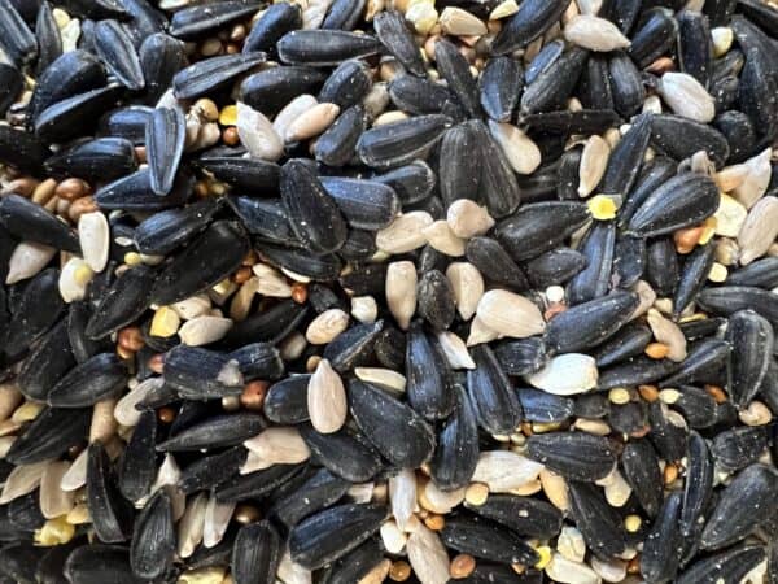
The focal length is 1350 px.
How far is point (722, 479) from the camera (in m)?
0.14
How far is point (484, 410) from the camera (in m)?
0.14
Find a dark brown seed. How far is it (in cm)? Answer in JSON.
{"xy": [215, 432], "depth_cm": 13.7}
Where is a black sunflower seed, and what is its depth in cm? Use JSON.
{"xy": [333, 532], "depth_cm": 13.9}
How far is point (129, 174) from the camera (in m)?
0.14
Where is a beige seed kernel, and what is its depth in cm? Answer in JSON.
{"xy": [327, 399], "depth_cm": 13.6}
